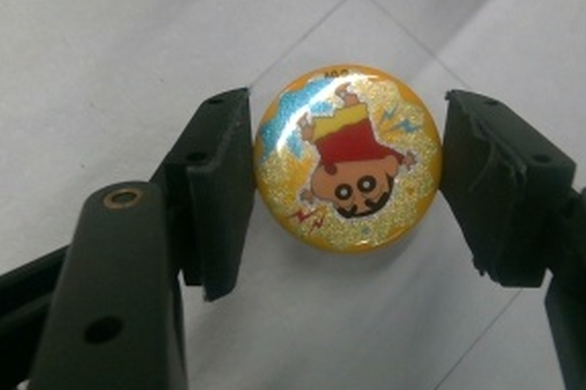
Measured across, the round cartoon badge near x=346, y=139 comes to 1.6 inches.
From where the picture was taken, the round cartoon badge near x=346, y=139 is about 3.7 inches away.
